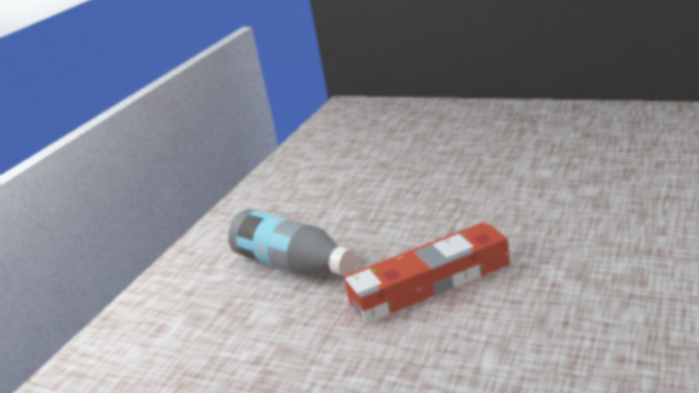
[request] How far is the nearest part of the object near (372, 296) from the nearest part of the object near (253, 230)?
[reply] about 0.9 inches
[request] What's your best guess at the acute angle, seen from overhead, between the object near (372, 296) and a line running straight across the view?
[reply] about 23 deg
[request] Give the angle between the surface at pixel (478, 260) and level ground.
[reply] about 90 deg
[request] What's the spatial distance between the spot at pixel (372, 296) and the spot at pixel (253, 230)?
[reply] about 7.4 inches
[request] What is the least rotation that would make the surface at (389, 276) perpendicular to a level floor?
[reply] about 89 deg
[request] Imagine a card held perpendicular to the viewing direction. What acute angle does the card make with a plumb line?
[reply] about 28 deg
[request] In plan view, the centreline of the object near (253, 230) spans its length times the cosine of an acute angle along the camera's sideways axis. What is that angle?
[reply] about 38 deg
